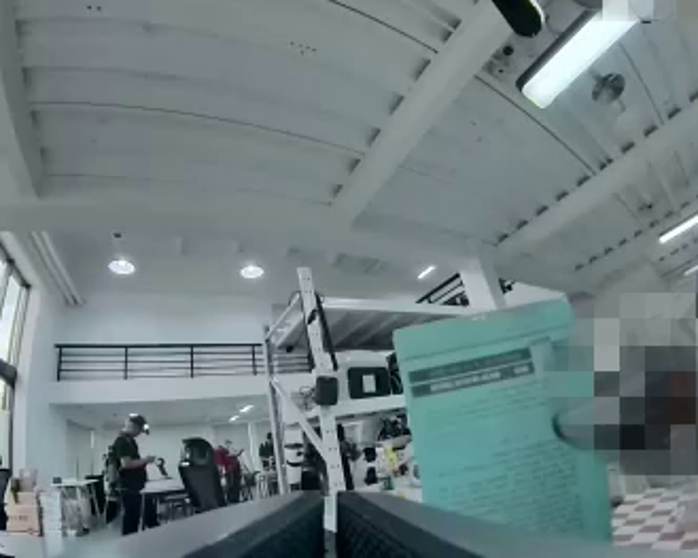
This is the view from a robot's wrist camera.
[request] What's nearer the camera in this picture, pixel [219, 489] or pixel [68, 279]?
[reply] pixel [219, 489]
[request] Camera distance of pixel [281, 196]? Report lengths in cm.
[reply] 216
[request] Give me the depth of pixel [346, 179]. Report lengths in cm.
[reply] 216
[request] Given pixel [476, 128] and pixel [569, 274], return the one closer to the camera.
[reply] pixel [476, 128]
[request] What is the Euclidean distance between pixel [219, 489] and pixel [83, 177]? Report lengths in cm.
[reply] 207
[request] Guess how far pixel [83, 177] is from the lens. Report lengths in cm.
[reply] 152
